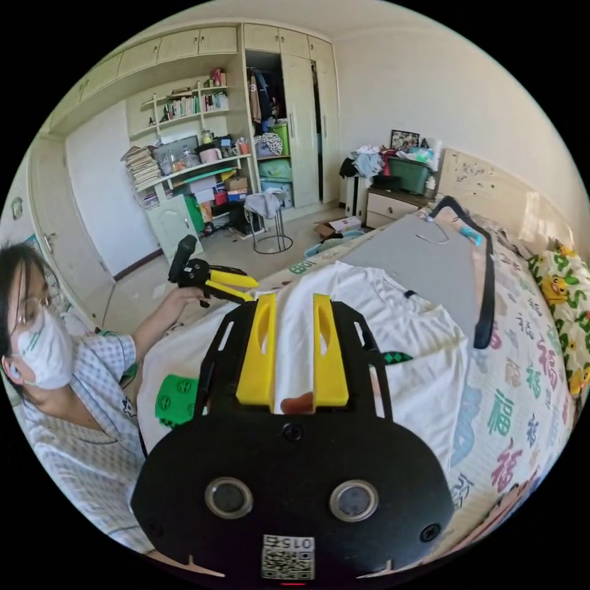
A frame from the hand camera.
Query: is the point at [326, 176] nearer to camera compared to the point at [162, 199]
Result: no
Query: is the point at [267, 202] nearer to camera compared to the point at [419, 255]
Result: no
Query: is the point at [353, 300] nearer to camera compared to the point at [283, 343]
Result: no
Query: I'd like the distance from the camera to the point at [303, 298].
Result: Around 37.7 cm.
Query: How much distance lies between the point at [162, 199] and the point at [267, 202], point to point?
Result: It's about 99.0 cm.
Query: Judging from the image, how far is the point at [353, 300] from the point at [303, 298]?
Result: Somewhere around 10.8 cm.
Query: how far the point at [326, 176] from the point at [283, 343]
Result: Looks like 226.2 cm.
